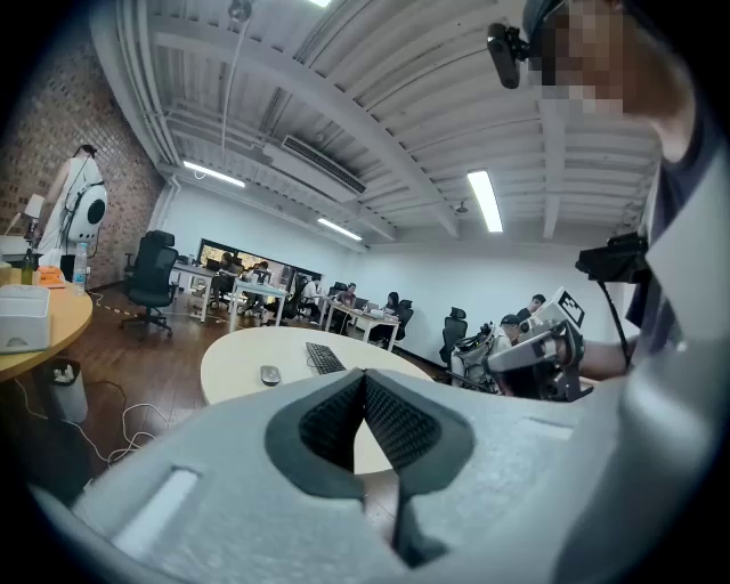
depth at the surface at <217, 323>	8 ft
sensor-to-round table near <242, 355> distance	2 ft
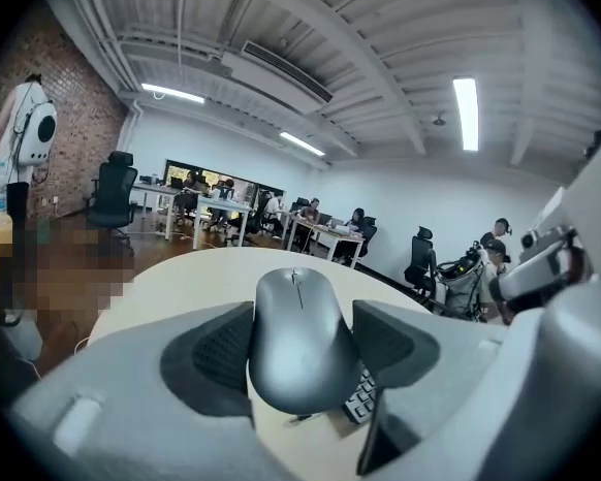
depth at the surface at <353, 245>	10 ft
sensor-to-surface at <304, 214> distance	11 ft
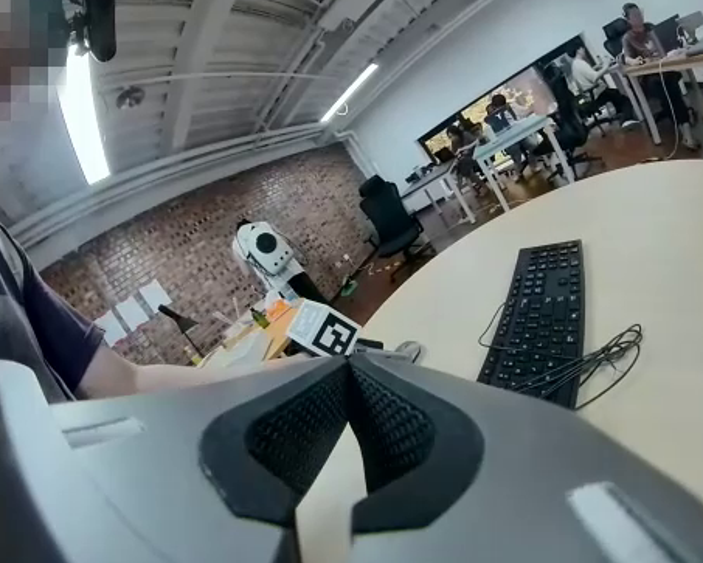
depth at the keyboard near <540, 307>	1 ft
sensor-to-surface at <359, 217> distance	14 ft
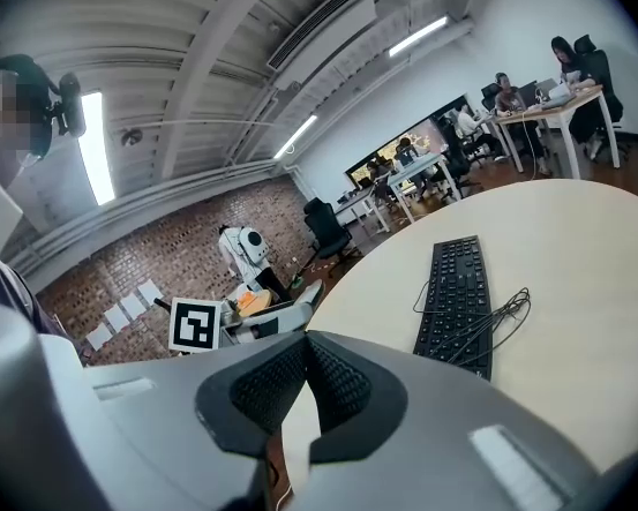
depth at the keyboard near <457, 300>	1 ft
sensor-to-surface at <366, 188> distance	11 ft
